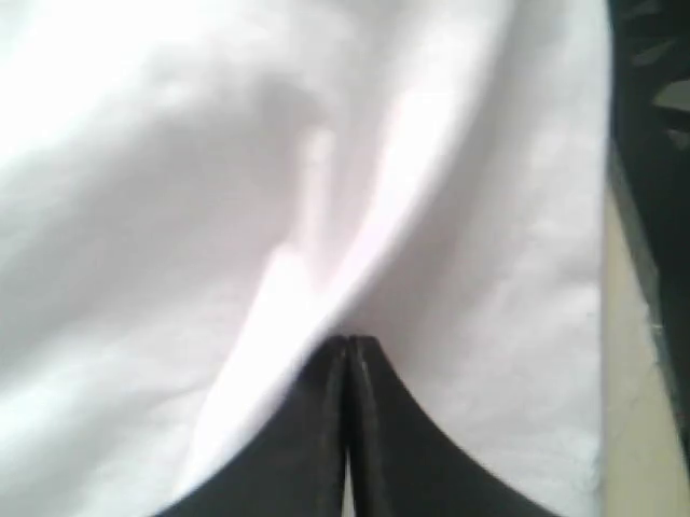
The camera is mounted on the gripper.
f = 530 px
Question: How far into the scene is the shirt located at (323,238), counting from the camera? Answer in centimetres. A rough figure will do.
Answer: About 13 centimetres

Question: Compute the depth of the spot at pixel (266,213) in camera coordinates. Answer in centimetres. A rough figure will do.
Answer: About 13 centimetres

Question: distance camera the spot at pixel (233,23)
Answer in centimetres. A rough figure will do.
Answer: About 12 centimetres

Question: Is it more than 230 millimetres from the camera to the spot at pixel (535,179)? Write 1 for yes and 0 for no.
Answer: 0

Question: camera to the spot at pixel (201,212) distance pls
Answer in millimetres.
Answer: About 127 millimetres

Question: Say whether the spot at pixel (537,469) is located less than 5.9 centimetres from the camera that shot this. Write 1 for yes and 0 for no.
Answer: 0

